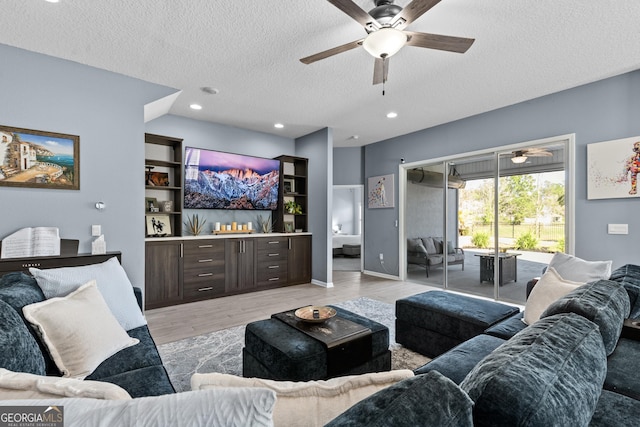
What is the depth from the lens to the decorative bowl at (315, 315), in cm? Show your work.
Edge pixels: (294, 314), (336, 314)
Actual size across the view ~ 31.5 cm
Apparent size = 336 - 294 = 42 px
Focal length ~ 300 px
Depth = focal length * actual size / apparent size = 300 * 31.5 / 42 = 225.0 cm
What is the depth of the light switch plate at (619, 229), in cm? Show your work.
Edge pixels: (607, 229), (628, 229)
Actual size across the view ~ 24.1 cm
Apparent size = 628 - 607 = 21 px
Depth = focal length * actual size / apparent size = 300 * 24.1 / 21 = 344.3 cm
